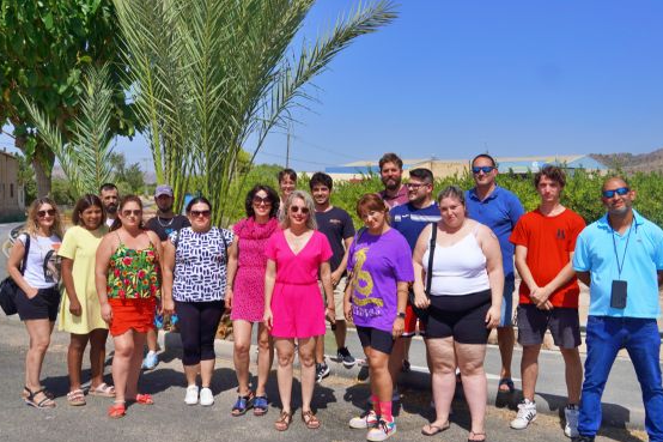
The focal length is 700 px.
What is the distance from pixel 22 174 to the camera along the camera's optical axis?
65.5 m

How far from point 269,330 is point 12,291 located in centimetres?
217

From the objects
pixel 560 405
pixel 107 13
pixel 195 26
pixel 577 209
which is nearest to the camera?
pixel 560 405

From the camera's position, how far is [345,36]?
8.01m

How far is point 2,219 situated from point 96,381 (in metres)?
56.0

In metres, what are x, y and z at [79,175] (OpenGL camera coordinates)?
(-3.22, 0.58, -9.00)

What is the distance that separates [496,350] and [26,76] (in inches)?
278

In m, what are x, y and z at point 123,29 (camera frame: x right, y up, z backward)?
(-2.44, 2.25, -8.26)

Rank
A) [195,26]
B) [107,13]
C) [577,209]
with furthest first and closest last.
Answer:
[577,209]
[107,13]
[195,26]

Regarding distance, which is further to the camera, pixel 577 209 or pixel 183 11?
pixel 577 209

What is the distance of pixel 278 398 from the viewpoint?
234 inches

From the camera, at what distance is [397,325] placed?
4.91 meters

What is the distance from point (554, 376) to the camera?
7527mm

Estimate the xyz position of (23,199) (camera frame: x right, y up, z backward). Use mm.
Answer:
(-30027, 2102, -68753)

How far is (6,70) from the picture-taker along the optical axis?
9.51 m

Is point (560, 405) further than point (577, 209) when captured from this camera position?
No

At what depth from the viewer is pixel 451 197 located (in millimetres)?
4804

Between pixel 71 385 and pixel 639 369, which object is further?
pixel 71 385

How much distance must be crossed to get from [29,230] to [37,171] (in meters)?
5.10

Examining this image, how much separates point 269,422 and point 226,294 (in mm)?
1061

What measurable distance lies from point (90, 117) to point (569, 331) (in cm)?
659

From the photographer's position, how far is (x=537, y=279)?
494 cm

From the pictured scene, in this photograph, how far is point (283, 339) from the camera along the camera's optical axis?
5.09 meters
